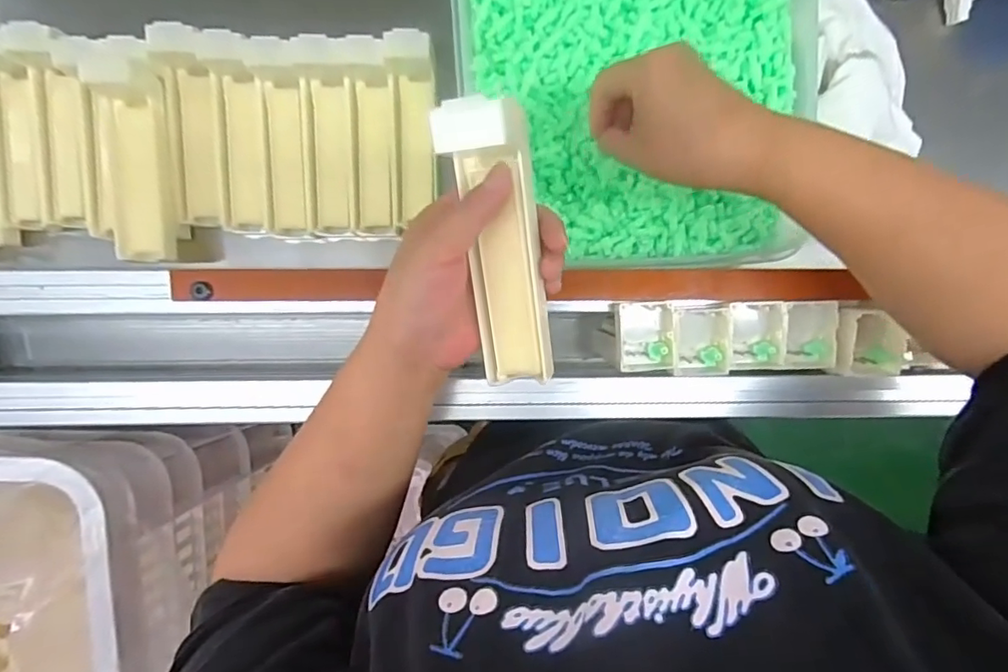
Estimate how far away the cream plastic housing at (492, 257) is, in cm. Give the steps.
Opposite edges: (475, 94), (515, 379)
True size ≈ 15.1 cm
Size in pixels = √((515 − 475)² + (379 − 94)²) = 288 px
Focal length ≈ 550 px
Distance from the camera = focal length × true size / size in pixels = 550 × 15.1 / 288 = 28.8 cm
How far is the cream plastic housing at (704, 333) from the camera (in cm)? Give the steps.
Opposite edges: (701, 302), (701, 373)
True size ≈ 4.7 cm
Size in pixels = 373 − 302 = 71 px
Distance from the camera = focal length × true size / size in pixels = 550 × 4.7 / 71 = 36.4 cm
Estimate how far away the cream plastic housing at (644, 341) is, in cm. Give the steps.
Opposite edges: (644, 303), (644, 372)
True size ≈ 4.6 cm
Size in pixels = 372 − 303 = 69 px
Distance from the camera = focal length × true size / size in pixels = 550 × 4.6 / 69 = 36.7 cm
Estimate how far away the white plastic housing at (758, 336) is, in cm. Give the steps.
Opposite edges: (759, 302), (759, 370)
True size ≈ 4.5 cm
Size in pixels = 370 − 302 = 68 px
Distance from the camera = focal length × true size / size in pixels = 550 × 4.5 / 68 = 36.4 cm
